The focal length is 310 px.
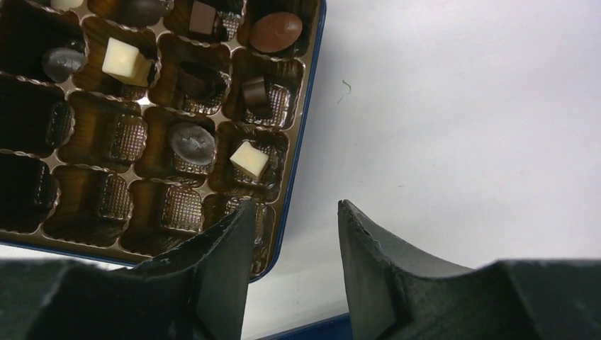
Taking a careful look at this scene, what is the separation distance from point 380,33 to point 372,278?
8.12 inches

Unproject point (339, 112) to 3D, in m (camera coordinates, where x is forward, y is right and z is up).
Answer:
(0.229, 0.030, 0.043)

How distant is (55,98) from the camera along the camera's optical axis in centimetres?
19.3

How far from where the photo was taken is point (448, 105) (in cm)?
23.4

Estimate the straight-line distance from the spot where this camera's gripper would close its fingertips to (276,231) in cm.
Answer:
3.2

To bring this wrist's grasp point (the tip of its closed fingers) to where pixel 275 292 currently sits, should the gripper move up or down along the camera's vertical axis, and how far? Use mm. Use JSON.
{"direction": "down", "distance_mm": 75}

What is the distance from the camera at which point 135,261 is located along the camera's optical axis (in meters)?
0.17

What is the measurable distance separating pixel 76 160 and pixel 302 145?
142 millimetres

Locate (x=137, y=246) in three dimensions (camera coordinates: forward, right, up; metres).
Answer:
(0.177, -0.094, -0.044)

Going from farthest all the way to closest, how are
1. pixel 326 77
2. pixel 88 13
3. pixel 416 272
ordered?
pixel 326 77, pixel 88 13, pixel 416 272

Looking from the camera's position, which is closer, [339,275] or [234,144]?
[234,144]

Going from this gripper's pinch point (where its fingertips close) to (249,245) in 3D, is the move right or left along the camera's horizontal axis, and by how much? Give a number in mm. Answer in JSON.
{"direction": "left", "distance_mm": 18}

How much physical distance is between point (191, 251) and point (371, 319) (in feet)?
0.17

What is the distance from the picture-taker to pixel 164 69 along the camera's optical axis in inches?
7.18

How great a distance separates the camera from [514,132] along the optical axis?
238mm

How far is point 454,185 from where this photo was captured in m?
0.24

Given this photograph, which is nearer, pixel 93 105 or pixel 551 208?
pixel 93 105

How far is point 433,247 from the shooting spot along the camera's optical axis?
235 millimetres

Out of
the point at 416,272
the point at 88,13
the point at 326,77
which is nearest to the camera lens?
the point at 416,272

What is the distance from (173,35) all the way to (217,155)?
7.3 cm

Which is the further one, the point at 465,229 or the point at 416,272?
the point at 465,229

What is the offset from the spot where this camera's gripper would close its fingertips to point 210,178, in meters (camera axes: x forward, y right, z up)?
(0.029, -0.050, 0.012)

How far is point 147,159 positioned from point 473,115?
235mm

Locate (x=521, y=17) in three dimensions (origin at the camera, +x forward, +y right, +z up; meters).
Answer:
(0.237, 0.173, 0.120)

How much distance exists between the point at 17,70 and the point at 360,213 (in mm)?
205

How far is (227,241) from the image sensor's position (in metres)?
0.09

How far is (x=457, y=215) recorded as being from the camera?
236 millimetres
